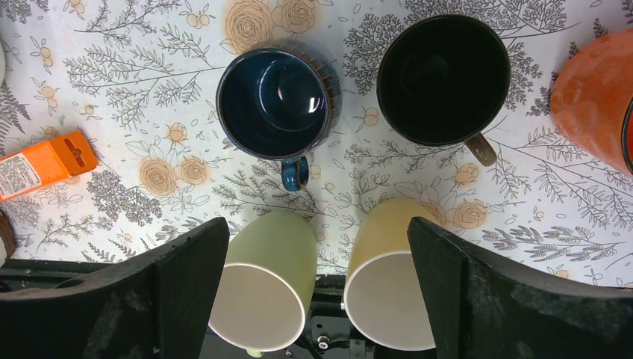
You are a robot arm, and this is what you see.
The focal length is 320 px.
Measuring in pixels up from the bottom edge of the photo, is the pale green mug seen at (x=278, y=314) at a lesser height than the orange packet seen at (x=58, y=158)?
yes
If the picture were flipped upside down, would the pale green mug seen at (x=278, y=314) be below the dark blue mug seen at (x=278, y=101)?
no
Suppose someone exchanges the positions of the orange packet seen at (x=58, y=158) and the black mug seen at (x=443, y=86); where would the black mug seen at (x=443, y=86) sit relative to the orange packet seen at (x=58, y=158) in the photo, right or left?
left
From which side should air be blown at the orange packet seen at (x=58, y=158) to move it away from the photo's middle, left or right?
right
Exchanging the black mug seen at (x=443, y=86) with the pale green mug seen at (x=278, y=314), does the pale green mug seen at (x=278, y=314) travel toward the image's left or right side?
right
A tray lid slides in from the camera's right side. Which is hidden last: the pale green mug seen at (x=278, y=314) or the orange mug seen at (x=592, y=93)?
the pale green mug
